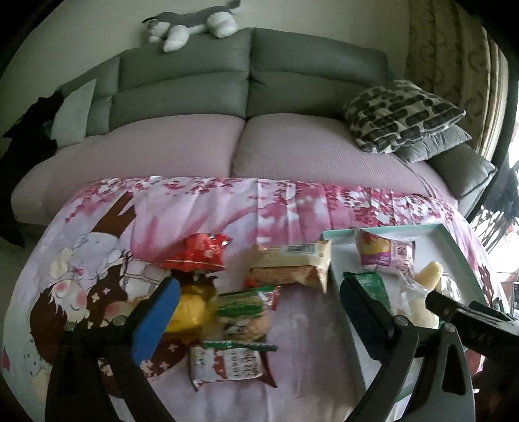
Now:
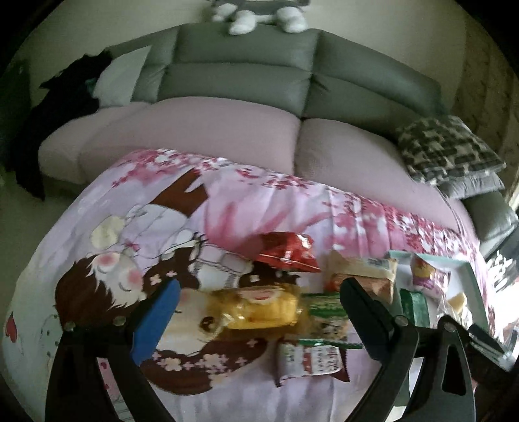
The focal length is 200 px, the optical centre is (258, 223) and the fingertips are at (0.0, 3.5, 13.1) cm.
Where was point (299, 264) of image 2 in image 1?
[202, 264]
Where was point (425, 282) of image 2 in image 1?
[377, 259]
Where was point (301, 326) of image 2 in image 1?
[207, 328]
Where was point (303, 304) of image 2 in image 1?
[213, 304]
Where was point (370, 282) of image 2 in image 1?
[288, 272]
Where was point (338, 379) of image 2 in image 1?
[268, 384]
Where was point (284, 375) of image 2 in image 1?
[196, 380]
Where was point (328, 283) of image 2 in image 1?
[246, 280]
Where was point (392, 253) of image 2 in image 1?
[326, 233]
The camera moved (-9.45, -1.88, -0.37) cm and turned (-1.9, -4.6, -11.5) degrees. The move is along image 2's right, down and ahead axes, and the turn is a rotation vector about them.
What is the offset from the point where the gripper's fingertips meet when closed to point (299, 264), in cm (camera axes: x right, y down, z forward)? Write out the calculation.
Match in image 1: (202, 264)
Lens distortion: small
Without the rotation = (202, 264) rotated by (1.9, 4.6, 11.5) degrees = (213, 246)
Parallax in x = 213 - 299 = -86 px
Pixels from centre = 213 - 258 = -45 px
Depth = (focal length × move right - pixels from centre × move ahead) / parallax = (200 × (-9.45) - (-45) × (-0.37)) / (-86) = (-1890 - 16.65) / (-86) = -1906.65 / (-86) = 22.2 cm
Right of the camera ≈ 4.7 cm
Down from the camera ≈ 4.7 cm
Offset = (right, down, depth) - fingertips = (4.7, 4.7, 22.2) - (0.0, 3.5, 13.1) = (4.7, 1.2, 9.1) cm
Between the fingers? no
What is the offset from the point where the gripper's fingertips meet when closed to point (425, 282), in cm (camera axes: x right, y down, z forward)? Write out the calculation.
Match in image 1: (377, 259)
Lens distortion: too large to triangulate
Depth by eye ≈ 21.2 cm
Right of the camera ≈ 25.1 cm
Down from the camera ≈ 8.9 cm
Offset = (right, down, depth) - fingertips = (25.1, 8.9, 21.2) - (0.0, 3.5, 13.1) = (25.1, 5.4, 8.1) cm
Between the fingers? no
